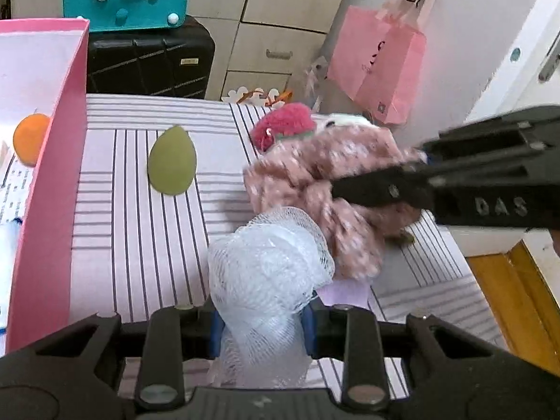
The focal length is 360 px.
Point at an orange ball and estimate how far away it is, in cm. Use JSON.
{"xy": [31, 139], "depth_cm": 23.1}
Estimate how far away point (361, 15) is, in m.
0.864
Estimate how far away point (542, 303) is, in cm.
120.3
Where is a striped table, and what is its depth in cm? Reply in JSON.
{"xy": [142, 248], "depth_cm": 23.6}
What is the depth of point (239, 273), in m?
0.111
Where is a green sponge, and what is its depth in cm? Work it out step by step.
Pixel: (172, 160)
Opposite edges: (171, 127), (171, 196)
Span in the image = 196 - 127 = 69 px
Actual span: about 5.4 cm
Depth = focal length * actual span / span in the image = 360 * 5.4 / 69 = 28.2 cm
